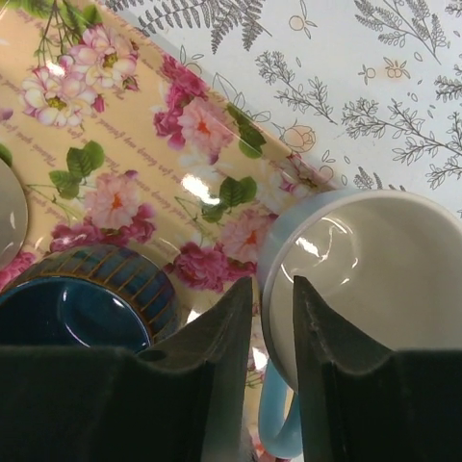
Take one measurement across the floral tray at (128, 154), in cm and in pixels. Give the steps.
Actual size: about 16.8 cm
Opposite edges: (12, 168), (309, 168)
Apparent size = 309 - 12 = 297 px
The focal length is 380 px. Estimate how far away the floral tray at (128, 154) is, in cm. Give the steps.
Distance = focal length * actual size / apparent size = 380 * 16.8 / 297 = 21.5 cm
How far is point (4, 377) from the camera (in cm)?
3.3
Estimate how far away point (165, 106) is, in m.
0.215
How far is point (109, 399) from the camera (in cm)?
3.1
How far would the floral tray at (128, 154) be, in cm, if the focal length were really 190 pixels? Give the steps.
Distance = focal length * actual size / apparent size = 190 * 16.8 / 297 = 10.7 cm
